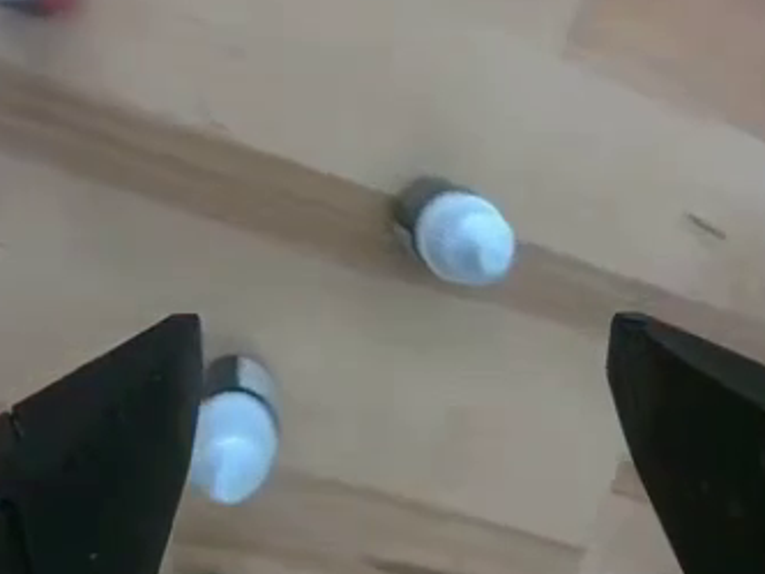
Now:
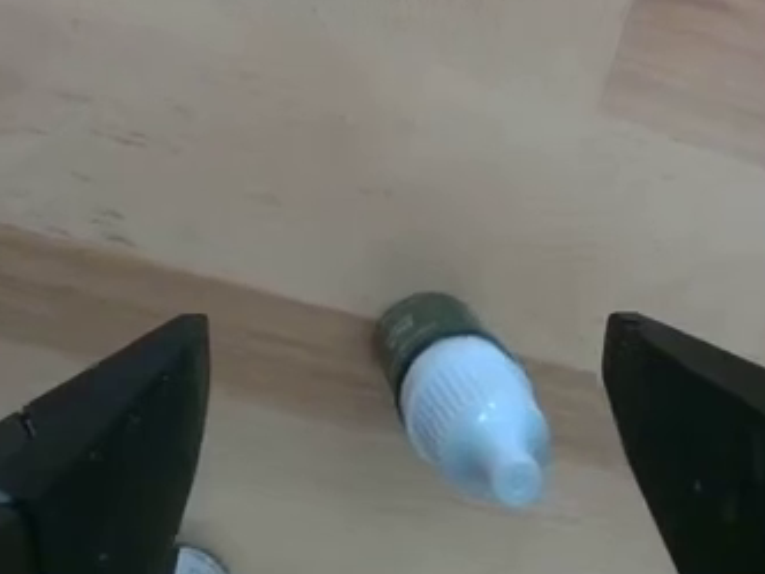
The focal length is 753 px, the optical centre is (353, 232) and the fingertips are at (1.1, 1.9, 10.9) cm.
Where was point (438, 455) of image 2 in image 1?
[441, 260]
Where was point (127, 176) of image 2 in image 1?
[226, 79]
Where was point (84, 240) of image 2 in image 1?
[191, 123]
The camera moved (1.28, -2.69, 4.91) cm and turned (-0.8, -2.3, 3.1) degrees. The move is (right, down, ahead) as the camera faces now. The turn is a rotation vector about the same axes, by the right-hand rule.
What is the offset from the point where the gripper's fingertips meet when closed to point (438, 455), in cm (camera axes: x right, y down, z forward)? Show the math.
Match in image 1: (441, 260)
Lens distortion: small
With the camera's turn undone = (441, 260) rotated by (0.8, 2.3, -3.1) degrees = (473, 244)
Shift in y = 244 − 455 = -211 px
Pixels from centre = 244 − 232 = 12 px
Depth = (focal length × move down − pixels from centre × move ahead) / shift = (753 × (-2.69) − 12 × 4.91) / (-211) = (-2025.57 − 58.92) / (-211) = -2084.49 / (-211) = 9.9 cm
Right of the camera = (x − centre x) × depth / focal length = (438 − 353) × 9.9 / 753 = 1.1 cm
Down from the camera = (y − centre y) × depth / focal length = (455 − 232) × 9.9 / 753 = 2.9 cm
Offset = (right, down, depth) − fingertips = (1.1, 2.9, 9.9) − (1.1, 1.9, 10.9) = (0.0, 1.0, -1.0) cm
Between the fingers? yes
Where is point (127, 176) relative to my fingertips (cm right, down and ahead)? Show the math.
Match in image 1: (226, 79)
Lens distortion: small
With the camera's turn undone = (226, 79) rotated by (0.8, 2.3, -3.1) degrees = (248, 75)
Shift in x = 248 − 127 = 121 px
Pixels from centre = 248 − 353 = -105 px
Depth = (focal length × move right − pixels from centre × move ahead) / shift = (753 × 1.28 − (-105) × 4.91) / 121 = (963.84 − (-515.55)) / 121 = 1479.39 / 121 = 12.2 cm
Right of the camera = (x − centre x) × depth / focal length = (127 − 353) × 12.2 / 753 = -3.7 cm
Down from the camera = (y − centre y) × depth / focal length = (176 − 232) × 12.2 / 753 = -0.9 cm
Offset = (right, down, depth) − fingertips = (-3.7, -0.9, 12.2) − (1.1, 1.9, 10.9) = (-4.8, -2.8, 1.3) cm
Between the fingers? no
